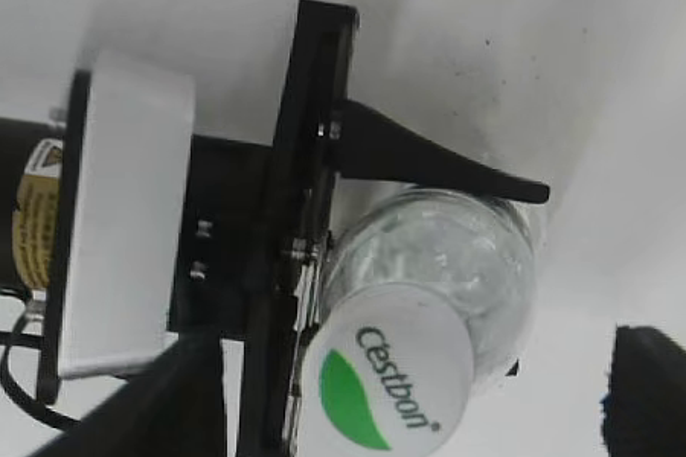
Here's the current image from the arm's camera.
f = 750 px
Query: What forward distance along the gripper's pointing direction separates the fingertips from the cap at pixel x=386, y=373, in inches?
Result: 0.5
